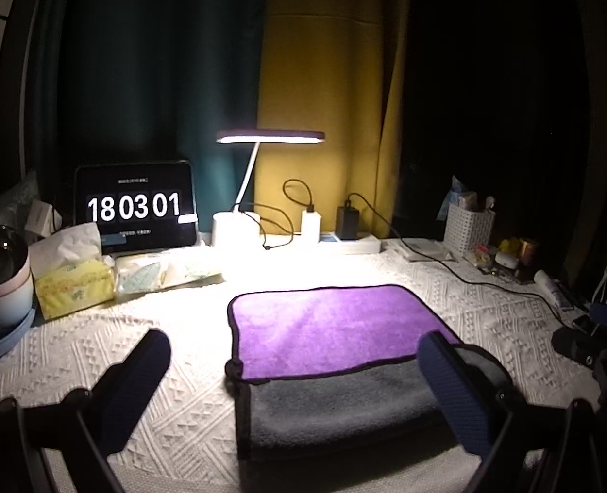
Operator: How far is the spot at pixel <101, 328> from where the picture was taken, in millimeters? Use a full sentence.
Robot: The distance between the lens and the spot at pixel <101, 328> is 307 mm.
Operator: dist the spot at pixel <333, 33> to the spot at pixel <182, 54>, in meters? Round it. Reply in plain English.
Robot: Straight-line distance, the spot at pixel <333, 33> to the spot at pixel <182, 54>: 0.30 m.
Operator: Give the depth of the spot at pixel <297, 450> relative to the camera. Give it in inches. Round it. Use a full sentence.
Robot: The camera sees the spot at pixel <297, 450> at a depth of 7 in.
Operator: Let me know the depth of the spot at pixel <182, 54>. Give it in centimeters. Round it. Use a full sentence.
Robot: The distance from the camera to the spot at pixel <182, 54> is 47 cm.
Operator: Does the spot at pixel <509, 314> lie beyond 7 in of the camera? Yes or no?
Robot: Yes
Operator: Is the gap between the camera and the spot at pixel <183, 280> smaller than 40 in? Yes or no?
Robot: Yes
